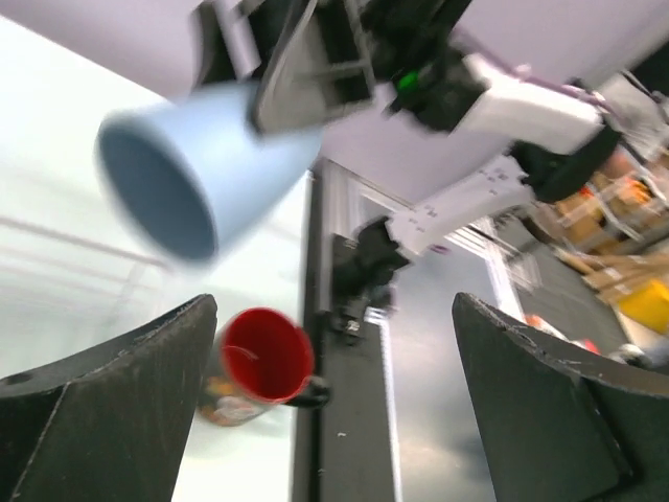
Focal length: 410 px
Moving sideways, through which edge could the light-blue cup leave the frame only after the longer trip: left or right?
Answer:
right
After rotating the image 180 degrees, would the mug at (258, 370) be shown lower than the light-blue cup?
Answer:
no
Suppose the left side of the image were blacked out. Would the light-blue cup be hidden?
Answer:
yes
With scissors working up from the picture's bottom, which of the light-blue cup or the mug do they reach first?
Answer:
the mug
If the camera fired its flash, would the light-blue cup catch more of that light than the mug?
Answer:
yes
